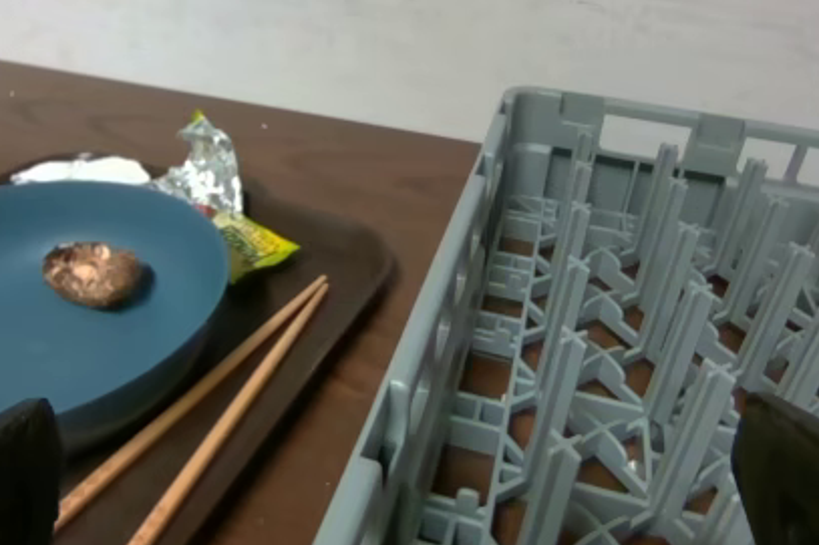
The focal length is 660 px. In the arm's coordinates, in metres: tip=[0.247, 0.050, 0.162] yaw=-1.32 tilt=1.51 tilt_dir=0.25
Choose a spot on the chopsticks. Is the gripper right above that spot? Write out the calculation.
Chopsticks: pixel (222, 431)
Where the gripper would land: below the picture
Gap right in the picture ≈ -0.075 m
Gap up in the picture ≈ 0.147 m
Picture right, in the arm's axes = (cos(yaw), sin(yaw)) = (cos(-1.32), sin(-1.32)) = (0.248, -0.969)
Picture up, in the arm's axes = (-sin(yaw), cos(yaw)) = (0.969, 0.248)
Move = gap right × picture right + gap up × picture up = -0.075 × (0.248, -0.969) + 0.147 × (0.969, 0.248) = (0.124, 0.109) m
Target = tip + move = (0.247, 0.050) + (0.124, 0.109) = (0.371, 0.159) m
Distance to move = √(0.124² + 0.109²) = 0.165 m
Lined up (within 0.02 m)? 0.165 ≥ 0.02, so no
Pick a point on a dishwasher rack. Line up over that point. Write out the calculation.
Dishwasher rack: pixel (673, 356)
Where the gripper would land: below the picture
Gap right in the picture ≈ 0.126 m
Gap up in the picture ≈ 0.161 m
Picture right, in the arm's axes = (cos(yaw), sin(yaw)) = (cos(-1.32), sin(-1.32)) = (0.248, -0.969)
Picture up, in the arm's axes = (-sin(yaw), cos(yaw)) = (0.969, 0.248)
Move = gap right × picture right + gap up × picture up = 0.126 × (0.248, -0.969) + 0.161 × (0.969, 0.248) = (0.187, -0.082) m
Target = tip + move = (0.247, 0.050) + (0.187, -0.082) = (0.434, -0.032) m
Distance to move = √(0.187² + (-0.082)²) = 0.204 m
Lined up already (within 0.02 m)? 0.204 ≥ 0.02, so no
